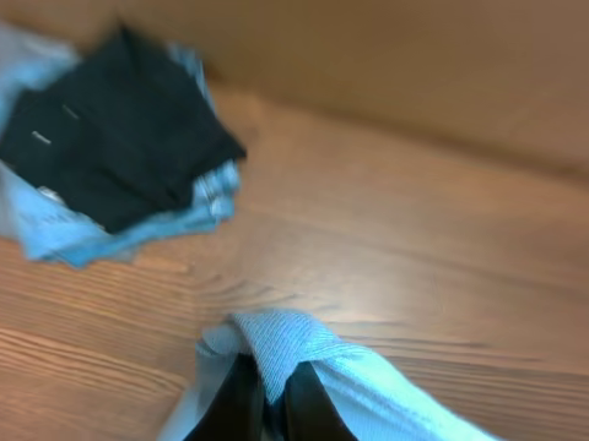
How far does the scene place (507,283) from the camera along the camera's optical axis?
50.3 cm

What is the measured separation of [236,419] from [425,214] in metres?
0.489

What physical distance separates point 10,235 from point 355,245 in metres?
0.399

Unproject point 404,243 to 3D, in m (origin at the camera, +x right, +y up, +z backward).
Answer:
(0.135, -0.028, -0.500)

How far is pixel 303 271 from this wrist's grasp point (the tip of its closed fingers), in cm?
38.2

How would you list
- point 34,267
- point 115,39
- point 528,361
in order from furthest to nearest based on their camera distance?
point 528,361 → point 34,267 → point 115,39

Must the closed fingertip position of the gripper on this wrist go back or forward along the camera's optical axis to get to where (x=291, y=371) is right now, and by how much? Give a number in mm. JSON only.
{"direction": "back", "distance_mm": 19}

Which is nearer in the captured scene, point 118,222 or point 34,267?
point 118,222

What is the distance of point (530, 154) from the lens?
1.745 feet

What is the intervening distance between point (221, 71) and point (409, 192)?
286mm

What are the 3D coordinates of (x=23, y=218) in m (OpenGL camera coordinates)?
(-0.272, 0.002, -0.385)

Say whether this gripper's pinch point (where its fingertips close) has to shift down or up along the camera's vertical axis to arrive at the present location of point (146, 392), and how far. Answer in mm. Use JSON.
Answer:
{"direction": "down", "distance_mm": 152}

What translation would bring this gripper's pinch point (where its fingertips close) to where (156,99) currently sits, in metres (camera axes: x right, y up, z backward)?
(-0.129, 0.152, -0.286)

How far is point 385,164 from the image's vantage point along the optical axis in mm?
526

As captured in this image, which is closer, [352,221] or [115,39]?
[115,39]

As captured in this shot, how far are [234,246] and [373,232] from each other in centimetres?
17.2

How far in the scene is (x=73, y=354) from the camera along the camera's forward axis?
0.420 metres

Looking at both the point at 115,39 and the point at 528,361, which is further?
the point at 528,361

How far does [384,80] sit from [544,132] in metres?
0.203

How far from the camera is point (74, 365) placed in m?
0.417

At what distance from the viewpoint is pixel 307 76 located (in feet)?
1.559

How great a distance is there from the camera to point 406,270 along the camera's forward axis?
1.612 feet

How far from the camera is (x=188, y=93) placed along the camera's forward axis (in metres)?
0.393

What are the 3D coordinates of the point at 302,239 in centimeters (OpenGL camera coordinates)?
(0.9, -2.3, -48.6)

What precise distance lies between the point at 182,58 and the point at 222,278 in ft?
0.871

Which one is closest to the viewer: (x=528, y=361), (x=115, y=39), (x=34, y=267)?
(x=115, y=39)

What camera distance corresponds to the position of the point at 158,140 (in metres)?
0.383
